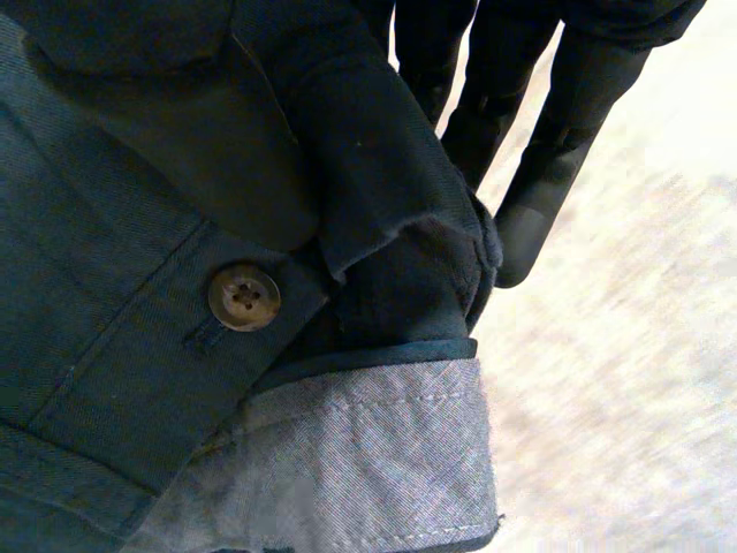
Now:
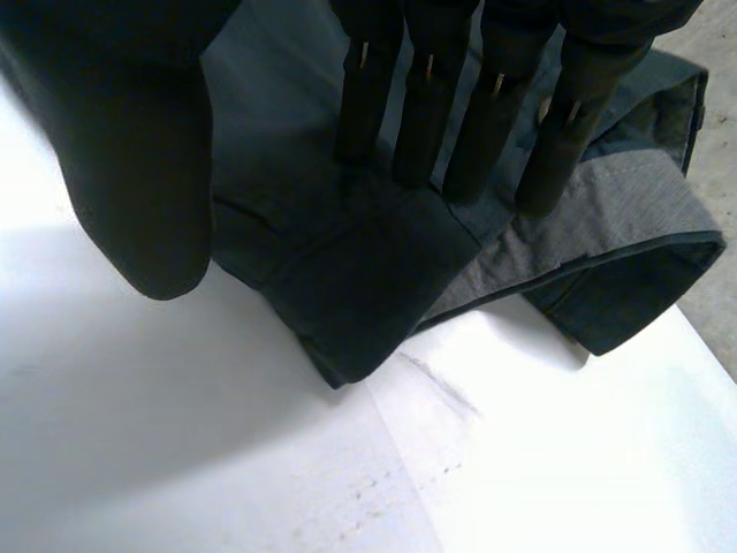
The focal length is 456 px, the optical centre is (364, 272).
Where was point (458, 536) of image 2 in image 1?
out of view
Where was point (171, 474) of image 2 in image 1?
out of view
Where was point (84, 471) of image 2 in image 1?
out of view
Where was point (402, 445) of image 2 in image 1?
out of view
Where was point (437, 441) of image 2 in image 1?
out of view
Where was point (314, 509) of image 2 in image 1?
out of view
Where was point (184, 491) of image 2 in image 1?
out of view
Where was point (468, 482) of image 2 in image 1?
out of view
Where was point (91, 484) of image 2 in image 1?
out of view
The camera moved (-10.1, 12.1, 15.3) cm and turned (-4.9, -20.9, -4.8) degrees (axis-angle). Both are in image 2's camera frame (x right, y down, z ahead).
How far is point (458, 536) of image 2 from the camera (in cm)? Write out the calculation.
Match in image 1: out of view, so can't triangulate
Estimated depth ≈ 14.2 cm
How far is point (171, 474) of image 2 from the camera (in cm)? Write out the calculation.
Match in image 1: out of view, so can't triangulate
Estimated depth ≈ 10.2 cm
